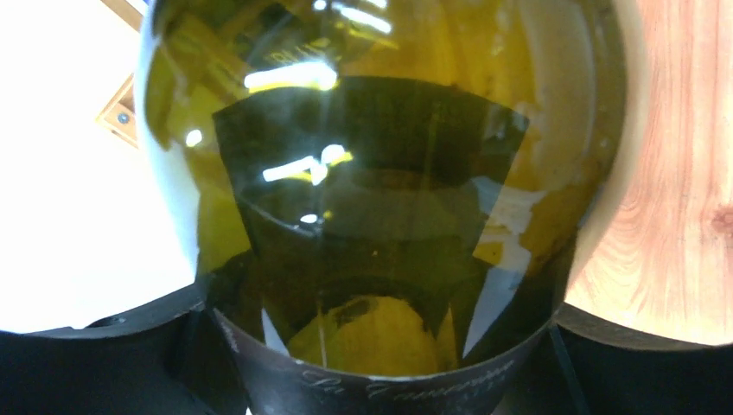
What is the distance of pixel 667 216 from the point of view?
0.222 metres

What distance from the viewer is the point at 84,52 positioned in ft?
1.693

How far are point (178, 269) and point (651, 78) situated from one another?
629mm

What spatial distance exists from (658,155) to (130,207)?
62.7 cm

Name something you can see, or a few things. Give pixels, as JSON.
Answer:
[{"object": "wine bottle", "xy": [372, 174]}]

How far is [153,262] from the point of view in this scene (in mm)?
571

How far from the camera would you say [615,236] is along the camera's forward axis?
0.247 metres

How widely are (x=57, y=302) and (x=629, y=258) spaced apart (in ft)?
2.162

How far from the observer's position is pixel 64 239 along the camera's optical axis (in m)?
0.505

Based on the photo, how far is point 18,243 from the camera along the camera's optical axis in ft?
1.568

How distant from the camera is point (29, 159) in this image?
0.483 meters

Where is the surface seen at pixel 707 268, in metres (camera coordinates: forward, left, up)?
(0.213, -0.193, -0.033)

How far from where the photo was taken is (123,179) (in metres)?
0.546

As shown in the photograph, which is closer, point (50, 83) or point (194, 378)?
point (194, 378)

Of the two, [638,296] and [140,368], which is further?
[638,296]

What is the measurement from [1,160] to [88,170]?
0.087 m

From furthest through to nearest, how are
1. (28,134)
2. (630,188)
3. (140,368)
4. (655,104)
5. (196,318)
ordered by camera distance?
(28,134) → (630,188) → (655,104) → (196,318) → (140,368)

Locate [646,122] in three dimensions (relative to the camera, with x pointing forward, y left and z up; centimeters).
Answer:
(21.9, -16.2, 5.3)
